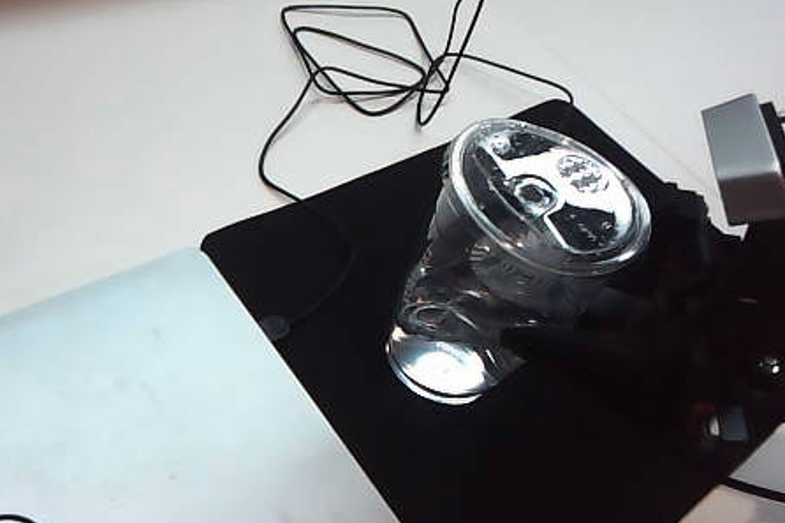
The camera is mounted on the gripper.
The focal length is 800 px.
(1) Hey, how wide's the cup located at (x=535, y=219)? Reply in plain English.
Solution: The cup located at (x=535, y=219) has a width of 7.9 cm.
